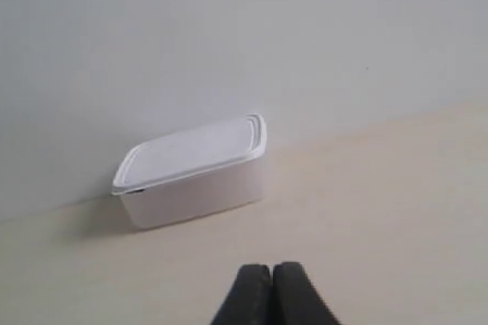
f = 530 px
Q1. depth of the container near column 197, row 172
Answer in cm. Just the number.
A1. 60.2

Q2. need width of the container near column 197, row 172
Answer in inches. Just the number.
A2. 7.2

